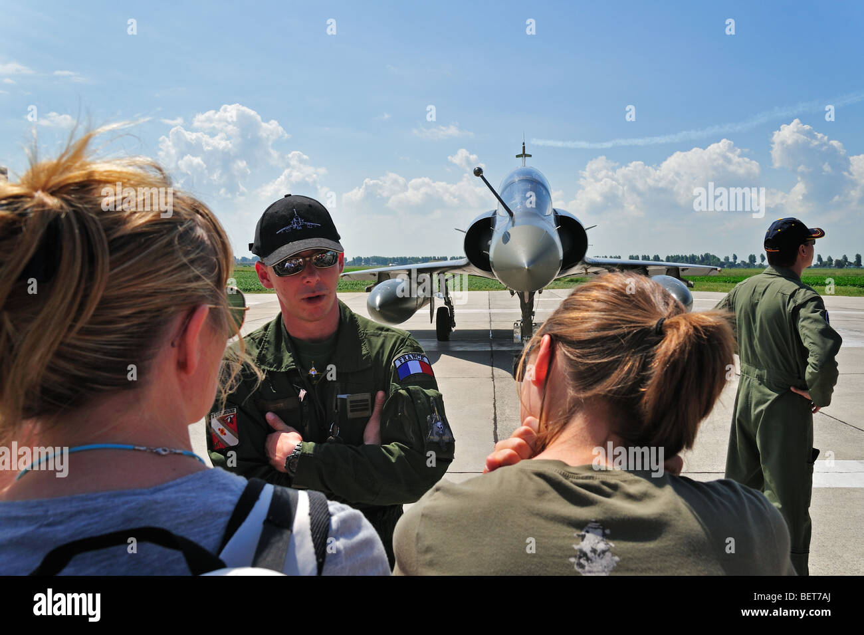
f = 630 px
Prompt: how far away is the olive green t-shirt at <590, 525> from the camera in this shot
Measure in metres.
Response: 0.636 metres

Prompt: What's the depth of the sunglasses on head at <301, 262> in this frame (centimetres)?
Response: 122.4 centimetres

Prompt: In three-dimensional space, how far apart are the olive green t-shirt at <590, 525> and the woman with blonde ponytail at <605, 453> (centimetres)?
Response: 11.0 centimetres

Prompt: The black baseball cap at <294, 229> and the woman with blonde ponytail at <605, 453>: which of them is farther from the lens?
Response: The black baseball cap

